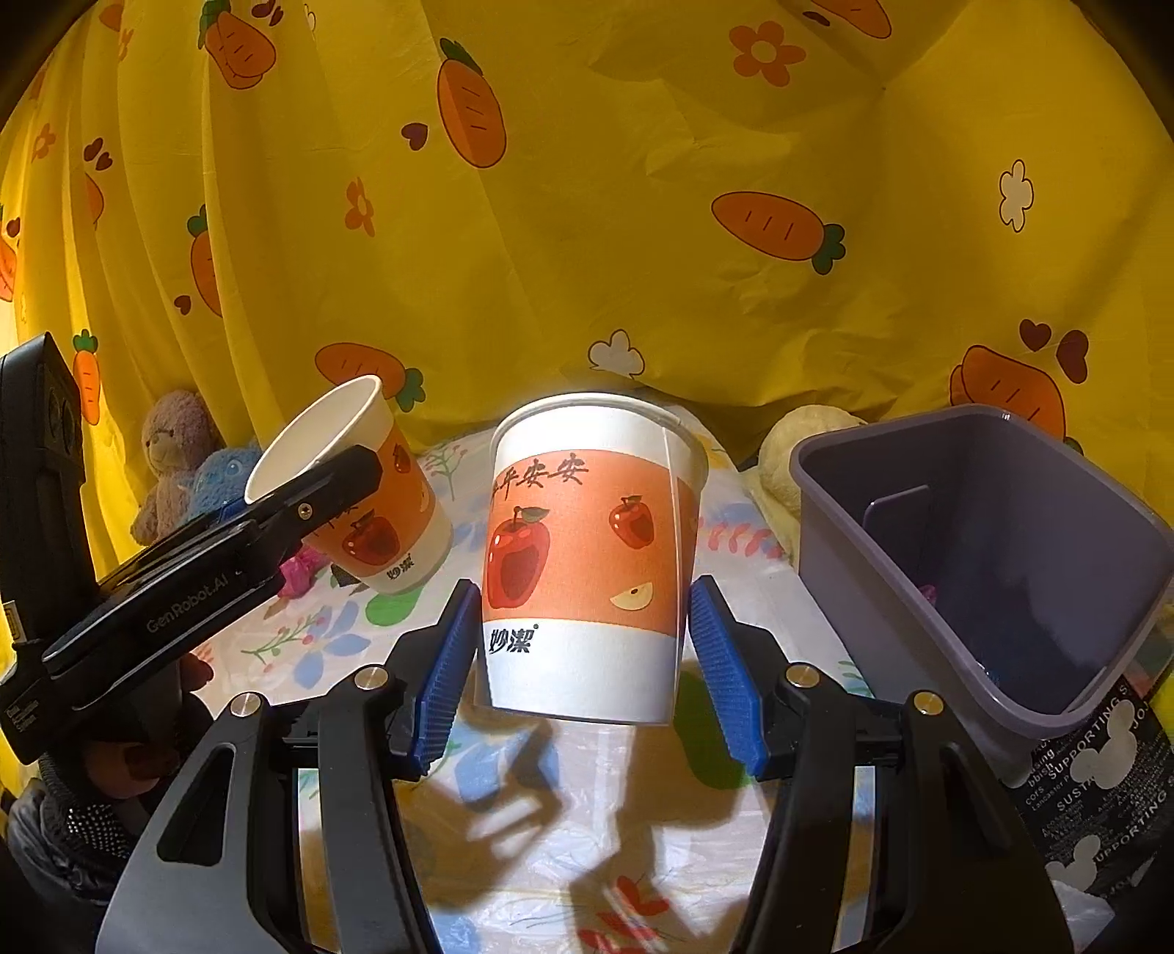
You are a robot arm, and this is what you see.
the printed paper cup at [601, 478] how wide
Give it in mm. 53 mm
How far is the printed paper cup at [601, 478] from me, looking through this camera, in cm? 11.1 cm
